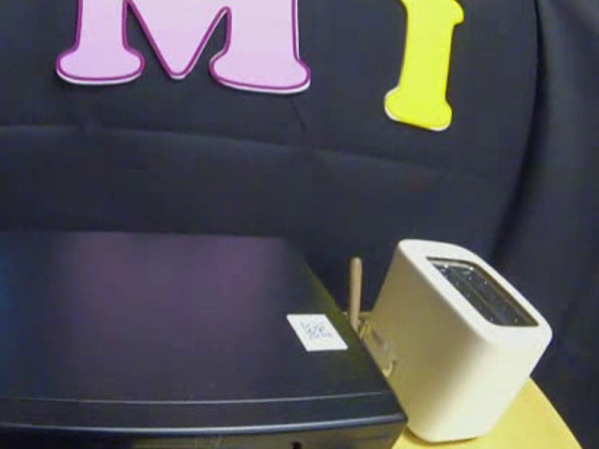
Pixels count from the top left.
<question>Please compute the straight-line distance between the cream pop-up toaster at (461, 334) and the small white sticker at (315, 330).</question>
<answer>Roughly 205 mm.</answer>
<question>Please tell me whether the cream pop-up toaster at (461, 334) or the point at (424, 56) is farther from the camera.</question>
<answer>The point at (424, 56) is further.</answer>
<question>Find the distance between the black toaster oven at (102, 363) and the point at (13, 203).</question>
<answer>Just about 538 mm.</answer>
<question>dist the point at (104, 286) to the point at (436, 353)?</question>
<answer>Approximately 338 mm.</answer>
<question>How far apart, point to point, are the point at (44, 126) and the point at (424, 56)?</question>
<answer>Close to 678 mm.</answer>
<question>What's the depth of the small white sticker at (315, 330) in this frame?</question>
<answer>That's 295 mm.</answer>
<question>Depth-wise, which is further back, the point at (44, 126) or the black toaster oven at (102, 363)?</question>
<answer>Looks like the point at (44, 126).</answer>
<question>How far back from the lens is the point at (104, 286)?</question>
<answer>Roughly 286 mm.</answer>
